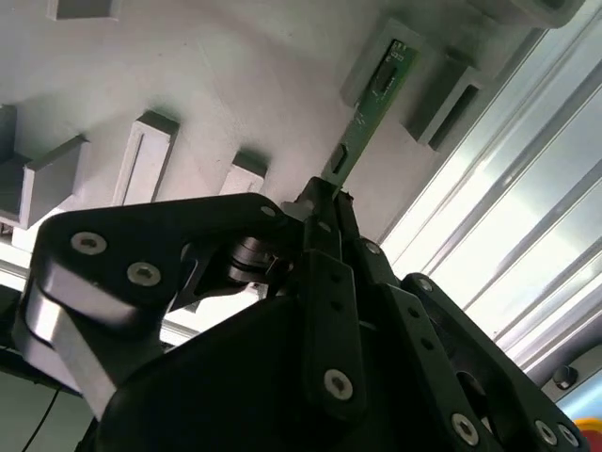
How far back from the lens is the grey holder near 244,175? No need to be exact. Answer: From the viewpoint of this photo, the grey holder near 244,175 is 7 in away.
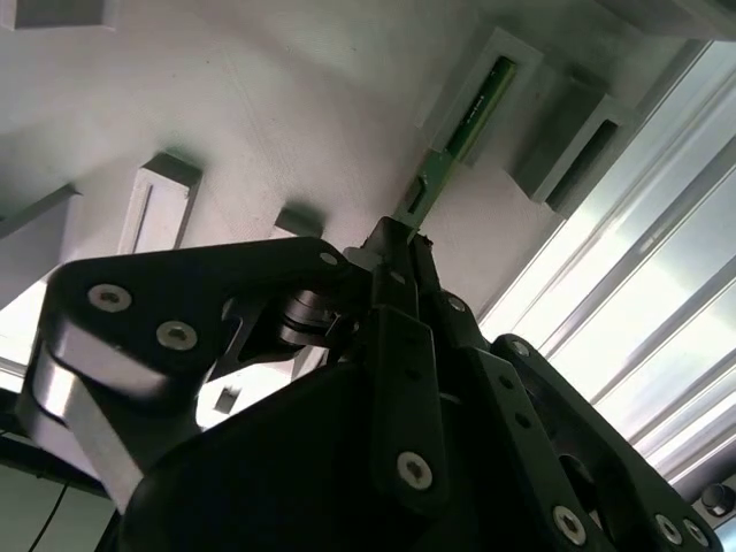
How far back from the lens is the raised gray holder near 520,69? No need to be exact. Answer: From the viewpoint of this photo, the raised gray holder near 520,69 is 5 in away.
